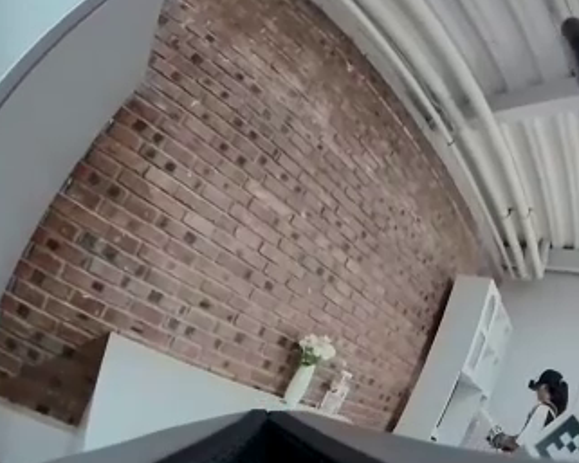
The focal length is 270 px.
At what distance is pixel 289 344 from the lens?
43.75 inches

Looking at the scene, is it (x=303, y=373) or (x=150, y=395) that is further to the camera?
(x=303, y=373)

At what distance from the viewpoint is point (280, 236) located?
1.11 metres

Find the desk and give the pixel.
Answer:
(163, 390)

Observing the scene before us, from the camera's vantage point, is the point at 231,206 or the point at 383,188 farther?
the point at 383,188

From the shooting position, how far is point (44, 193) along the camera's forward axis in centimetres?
54.7

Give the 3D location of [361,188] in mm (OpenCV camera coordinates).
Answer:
(364, -223, 1385)

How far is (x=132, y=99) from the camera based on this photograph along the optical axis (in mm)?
821

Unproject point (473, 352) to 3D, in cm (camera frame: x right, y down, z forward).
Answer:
(125.3, 76.0, 154.1)

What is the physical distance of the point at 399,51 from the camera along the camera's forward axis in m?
1.35

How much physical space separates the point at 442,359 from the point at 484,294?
0.52 meters

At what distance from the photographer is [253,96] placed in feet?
3.52

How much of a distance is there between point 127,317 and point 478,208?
2561mm

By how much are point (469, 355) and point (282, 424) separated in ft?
6.33

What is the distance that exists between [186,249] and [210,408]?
525 millimetres

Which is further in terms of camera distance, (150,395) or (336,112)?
(336,112)

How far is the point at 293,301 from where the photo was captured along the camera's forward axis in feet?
3.71

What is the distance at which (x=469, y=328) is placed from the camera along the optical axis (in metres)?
1.54
